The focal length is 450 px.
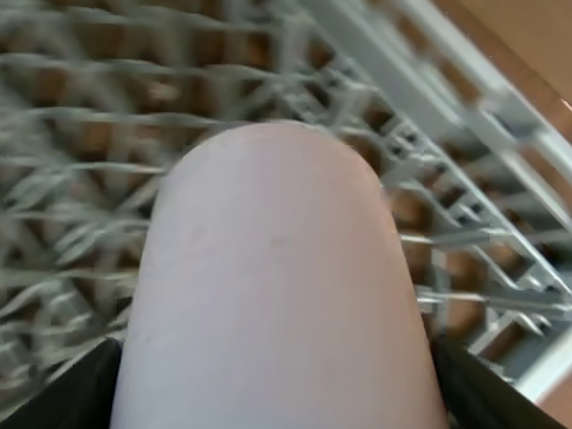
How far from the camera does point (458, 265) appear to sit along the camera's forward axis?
1.046 feet

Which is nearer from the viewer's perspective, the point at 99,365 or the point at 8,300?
the point at 99,365

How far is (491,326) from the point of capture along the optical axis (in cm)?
31.5

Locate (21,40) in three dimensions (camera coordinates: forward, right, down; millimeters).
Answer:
(310, -191, -126)

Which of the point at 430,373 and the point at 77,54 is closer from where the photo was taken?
the point at 430,373

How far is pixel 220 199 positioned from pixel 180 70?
0.26 m

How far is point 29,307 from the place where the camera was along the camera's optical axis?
0.29 meters

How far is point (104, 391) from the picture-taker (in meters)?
0.09

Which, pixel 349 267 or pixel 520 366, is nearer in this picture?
pixel 349 267

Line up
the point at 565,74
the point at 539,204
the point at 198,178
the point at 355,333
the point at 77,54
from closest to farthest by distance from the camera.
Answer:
the point at 355,333 < the point at 198,178 < the point at 539,204 < the point at 77,54 < the point at 565,74

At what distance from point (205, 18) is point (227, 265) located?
289mm

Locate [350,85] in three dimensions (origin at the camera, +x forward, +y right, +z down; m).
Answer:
(0.318, 0.045, -0.092)

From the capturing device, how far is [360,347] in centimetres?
7.3

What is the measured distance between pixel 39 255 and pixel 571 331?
36.0cm

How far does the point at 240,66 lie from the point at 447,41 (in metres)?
0.14

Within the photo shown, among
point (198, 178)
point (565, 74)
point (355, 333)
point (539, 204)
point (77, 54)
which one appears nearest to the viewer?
point (355, 333)

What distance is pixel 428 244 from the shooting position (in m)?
0.32

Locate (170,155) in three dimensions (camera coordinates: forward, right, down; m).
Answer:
(0.312, -0.082, -0.042)

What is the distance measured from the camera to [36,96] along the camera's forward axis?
31.0cm

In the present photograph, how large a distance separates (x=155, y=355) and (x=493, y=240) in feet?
0.97

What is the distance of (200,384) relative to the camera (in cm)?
6.7

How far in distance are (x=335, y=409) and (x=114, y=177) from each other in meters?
0.28

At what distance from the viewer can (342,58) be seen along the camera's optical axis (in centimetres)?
31.9
